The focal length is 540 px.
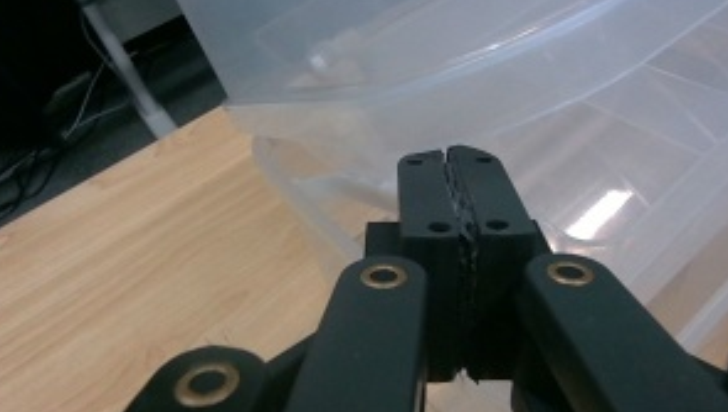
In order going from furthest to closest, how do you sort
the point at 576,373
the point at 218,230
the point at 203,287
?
the point at 218,230 > the point at 203,287 > the point at 576,373

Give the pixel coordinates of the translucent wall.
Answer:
[625,94]

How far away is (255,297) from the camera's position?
1.010 feet

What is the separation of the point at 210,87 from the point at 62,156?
18.71 inches

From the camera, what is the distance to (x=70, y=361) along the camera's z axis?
0.999 feet

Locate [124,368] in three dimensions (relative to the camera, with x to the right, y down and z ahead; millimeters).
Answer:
(-126, 86, 294)

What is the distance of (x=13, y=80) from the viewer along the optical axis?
142.3 centimetres

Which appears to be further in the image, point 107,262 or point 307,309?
point 107,262

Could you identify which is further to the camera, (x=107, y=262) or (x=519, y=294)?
(x=107, y=262)

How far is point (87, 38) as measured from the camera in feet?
5.32

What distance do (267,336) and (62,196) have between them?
223 mm

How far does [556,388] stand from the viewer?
0.07 m

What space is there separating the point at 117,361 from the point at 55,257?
4.26 inches

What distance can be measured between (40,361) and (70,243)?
0.09 metres

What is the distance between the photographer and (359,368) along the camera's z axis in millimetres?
61

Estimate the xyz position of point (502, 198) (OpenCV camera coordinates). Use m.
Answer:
(0.025, -0.001, 0.094)

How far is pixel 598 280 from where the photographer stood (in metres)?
0.07

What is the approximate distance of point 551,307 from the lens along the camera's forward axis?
0.07 m
